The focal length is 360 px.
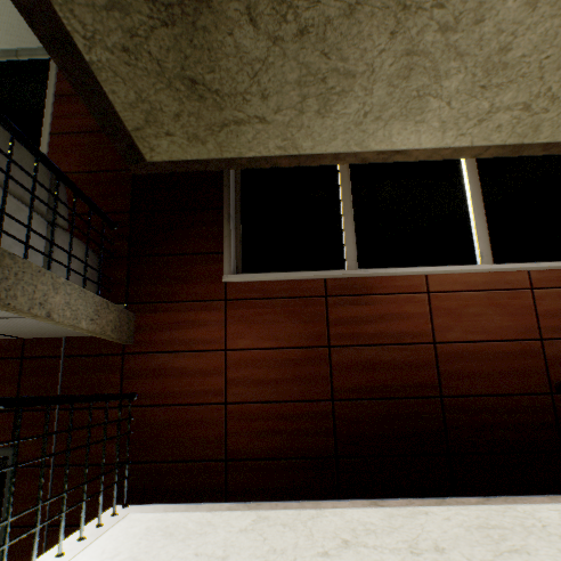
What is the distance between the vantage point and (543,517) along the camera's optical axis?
2.59 metres

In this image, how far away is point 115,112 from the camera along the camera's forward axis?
3.18 m

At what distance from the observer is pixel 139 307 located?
362 centimetres

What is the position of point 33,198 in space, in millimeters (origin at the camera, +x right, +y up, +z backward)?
(-1750, 566, -2598)

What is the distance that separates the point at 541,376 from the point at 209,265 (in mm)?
3339

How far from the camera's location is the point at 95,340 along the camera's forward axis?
3.52 meters

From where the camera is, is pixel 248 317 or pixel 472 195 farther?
pixel 472 195

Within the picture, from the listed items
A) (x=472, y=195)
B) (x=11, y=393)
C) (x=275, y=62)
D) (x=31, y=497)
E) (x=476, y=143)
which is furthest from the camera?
(x=472, y=195)

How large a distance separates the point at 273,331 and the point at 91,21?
2.67 m

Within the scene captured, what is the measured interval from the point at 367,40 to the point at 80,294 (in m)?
2.70

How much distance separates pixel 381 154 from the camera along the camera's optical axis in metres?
3.91

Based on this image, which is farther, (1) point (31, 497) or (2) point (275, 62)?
(1) point (31, 497)

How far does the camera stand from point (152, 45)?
8.59 feet

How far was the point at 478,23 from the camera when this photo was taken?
2.59m

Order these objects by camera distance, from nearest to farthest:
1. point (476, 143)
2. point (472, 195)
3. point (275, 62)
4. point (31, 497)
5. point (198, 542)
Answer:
1. point (198, 542)
2. point (275, 62)
3. point (31, 497)
4. point (476, 143)
5. point (472, 195)

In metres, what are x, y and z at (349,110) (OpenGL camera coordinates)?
(0.59, 1.45, -3.29)

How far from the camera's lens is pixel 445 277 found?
12.1 ft

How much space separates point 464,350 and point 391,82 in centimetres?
243

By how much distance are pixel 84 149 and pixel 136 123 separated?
122 centimetres

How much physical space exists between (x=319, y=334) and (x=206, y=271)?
51.2 inches

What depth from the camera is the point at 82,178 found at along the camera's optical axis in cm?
404

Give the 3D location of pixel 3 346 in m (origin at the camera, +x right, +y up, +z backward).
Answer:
(-2.74, -0.66, -3.52)

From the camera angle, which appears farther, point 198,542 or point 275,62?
point 275,62
